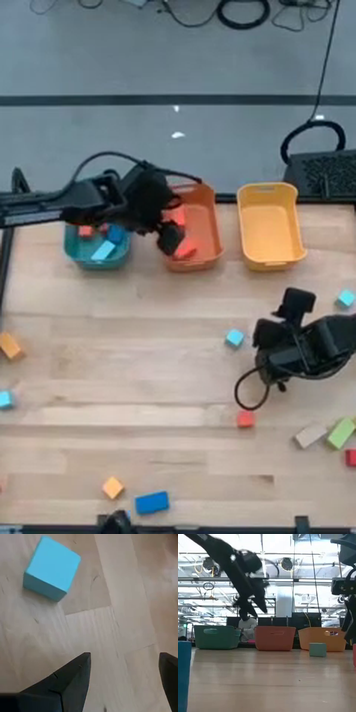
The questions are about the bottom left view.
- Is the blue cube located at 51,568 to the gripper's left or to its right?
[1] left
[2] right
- [1]
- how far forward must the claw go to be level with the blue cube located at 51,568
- 24 mm.
